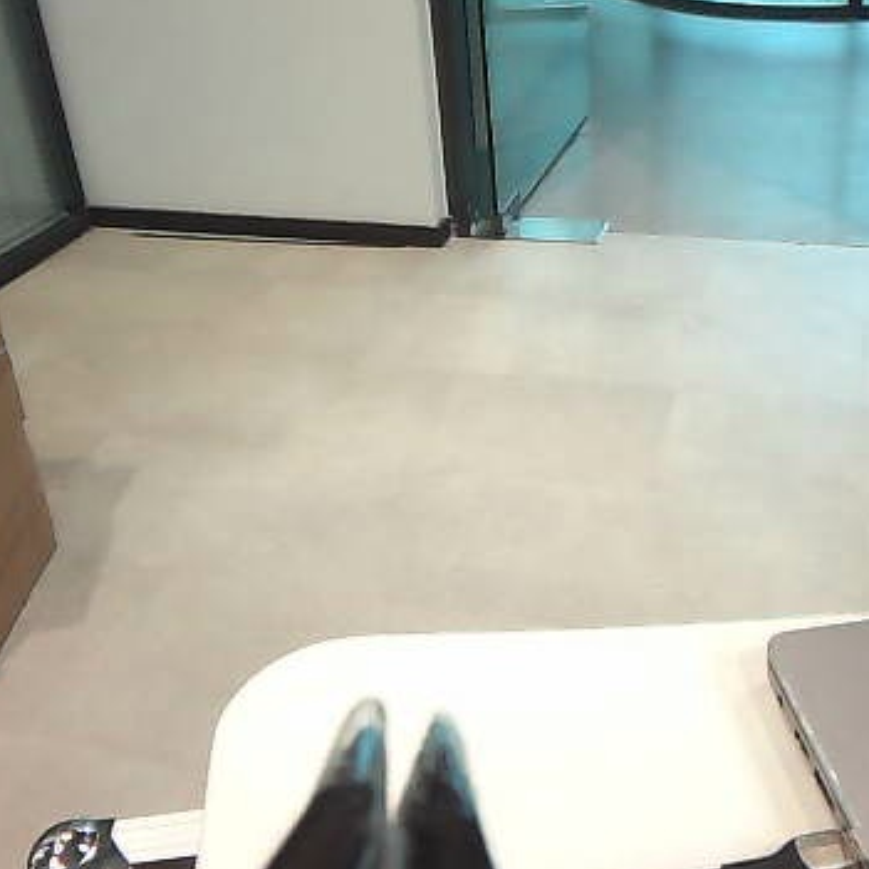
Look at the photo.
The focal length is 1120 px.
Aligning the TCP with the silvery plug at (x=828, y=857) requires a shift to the right.
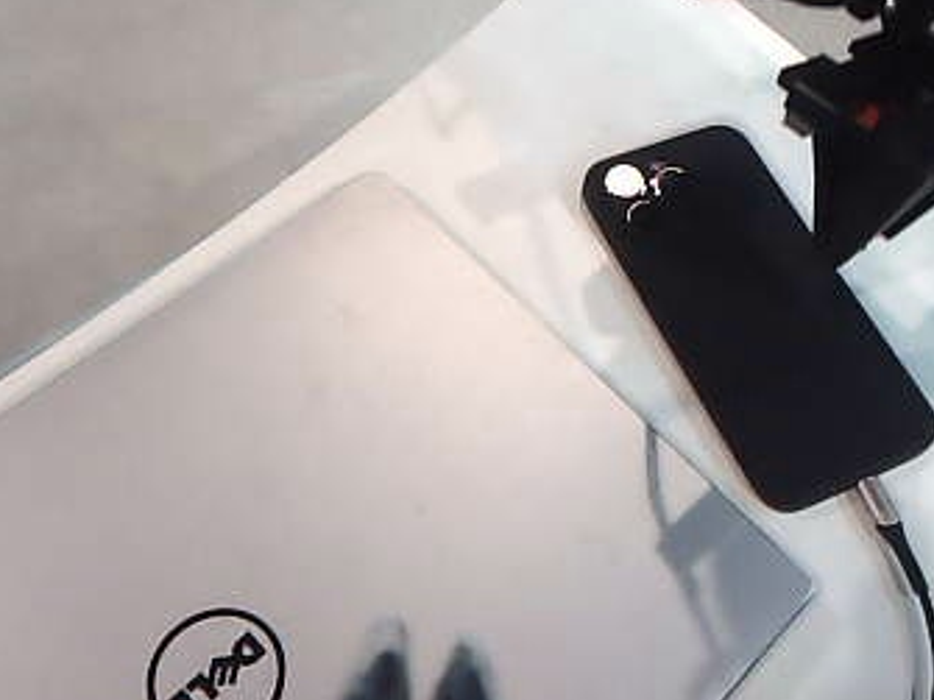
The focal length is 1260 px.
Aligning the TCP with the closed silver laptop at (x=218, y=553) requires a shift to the left.
